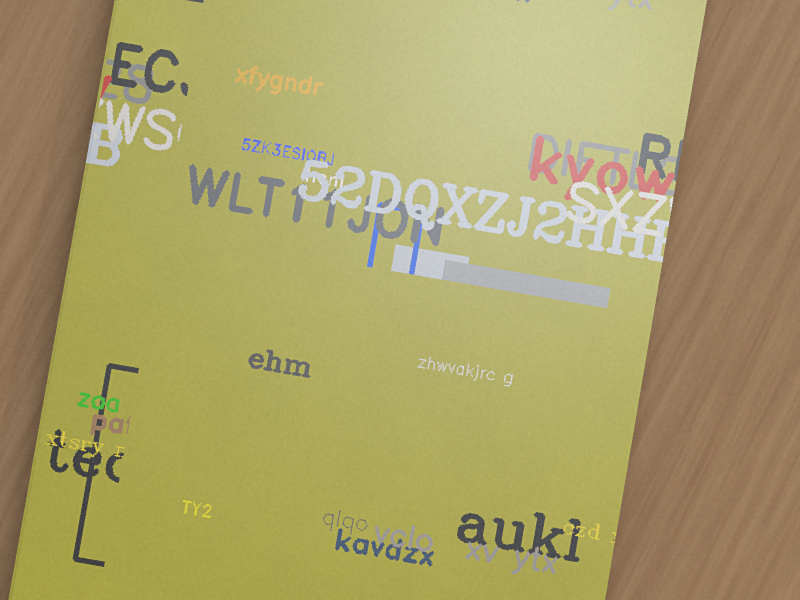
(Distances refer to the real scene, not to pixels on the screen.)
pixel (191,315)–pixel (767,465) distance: 171 millimetres
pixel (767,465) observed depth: 676 millimetres
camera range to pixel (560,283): 656 millimetres
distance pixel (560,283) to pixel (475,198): 34 millimetres
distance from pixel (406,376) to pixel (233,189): 72 millimetres
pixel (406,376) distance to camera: 656 millimetres
